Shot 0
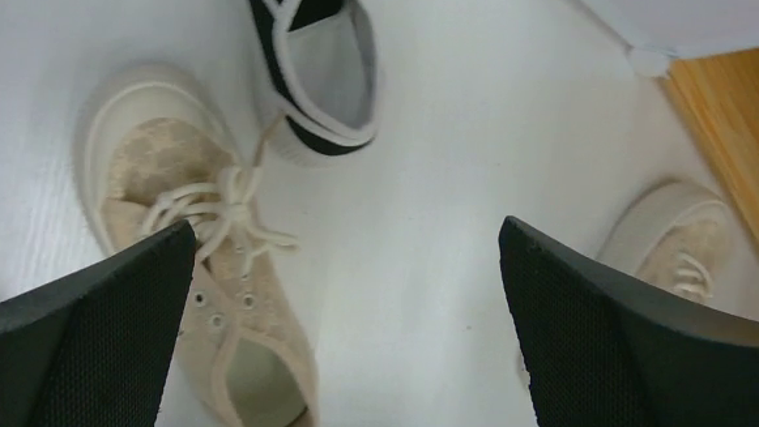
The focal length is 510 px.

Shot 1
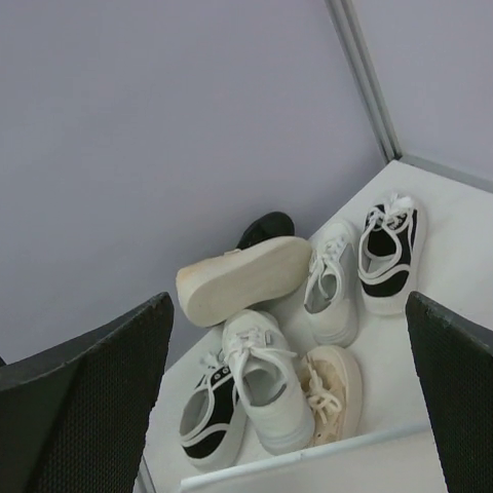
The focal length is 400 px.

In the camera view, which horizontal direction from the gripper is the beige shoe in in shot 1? right
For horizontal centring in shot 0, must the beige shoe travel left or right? right
